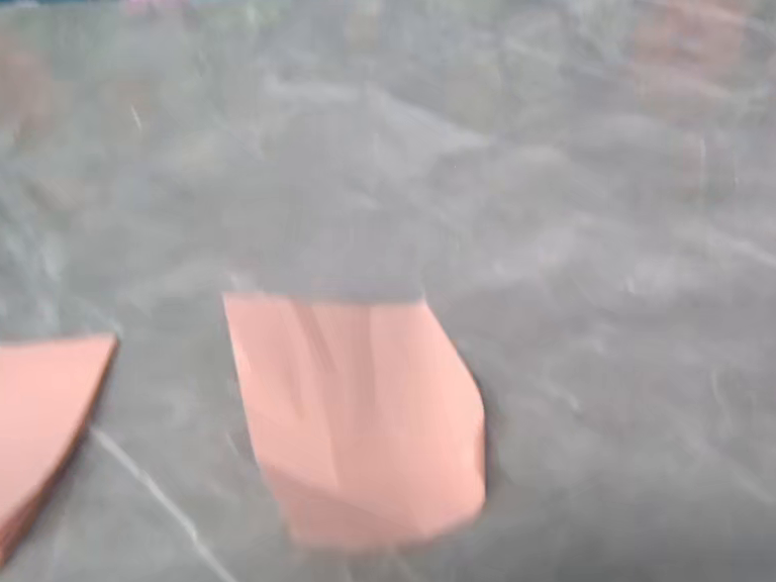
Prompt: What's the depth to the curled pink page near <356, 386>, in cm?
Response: Looks like 21.2 centimeters.

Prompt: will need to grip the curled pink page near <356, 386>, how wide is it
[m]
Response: Just about 0.069 meters.

